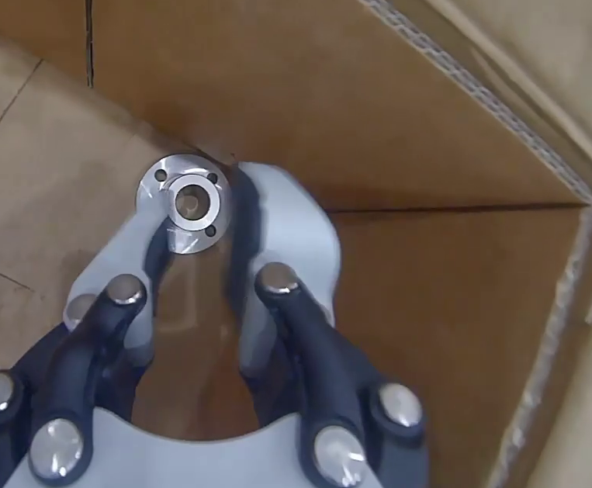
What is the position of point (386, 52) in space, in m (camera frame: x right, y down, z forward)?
(0.021, -0.043, 0.085)

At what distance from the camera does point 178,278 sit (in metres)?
0.217

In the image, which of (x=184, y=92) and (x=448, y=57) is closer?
(x=448, y=57)

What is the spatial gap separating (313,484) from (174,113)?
15.4 centimetres

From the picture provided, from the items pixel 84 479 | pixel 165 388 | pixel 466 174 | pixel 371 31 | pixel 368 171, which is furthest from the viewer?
pixel 165 388

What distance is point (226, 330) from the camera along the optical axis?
235 millimetres

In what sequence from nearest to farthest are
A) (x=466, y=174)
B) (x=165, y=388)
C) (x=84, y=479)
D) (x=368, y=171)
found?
(x=84, y=479), (x=466, y=174), (x=368, y=171), (x=165, y=388)

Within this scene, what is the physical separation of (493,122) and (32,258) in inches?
7.97

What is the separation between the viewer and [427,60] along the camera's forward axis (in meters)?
0.084

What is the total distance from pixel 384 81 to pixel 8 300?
7.80 inches

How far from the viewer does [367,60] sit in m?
0.090

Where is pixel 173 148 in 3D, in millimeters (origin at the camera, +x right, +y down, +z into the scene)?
(-70, -55, 202)

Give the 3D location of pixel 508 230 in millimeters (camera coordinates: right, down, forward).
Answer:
(65, -5, 130)

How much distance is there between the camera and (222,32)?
9.7 cm

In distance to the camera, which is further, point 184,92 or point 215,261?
point 215,261

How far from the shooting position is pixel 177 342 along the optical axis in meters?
0.221

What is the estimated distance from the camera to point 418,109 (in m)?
0.100

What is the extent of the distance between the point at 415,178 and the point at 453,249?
0.029 m

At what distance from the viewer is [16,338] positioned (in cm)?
17.3

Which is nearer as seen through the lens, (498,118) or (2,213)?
(498,118)

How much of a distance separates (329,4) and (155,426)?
233 mm

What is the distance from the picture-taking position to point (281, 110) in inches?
4.99

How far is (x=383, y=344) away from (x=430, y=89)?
0.325 feet
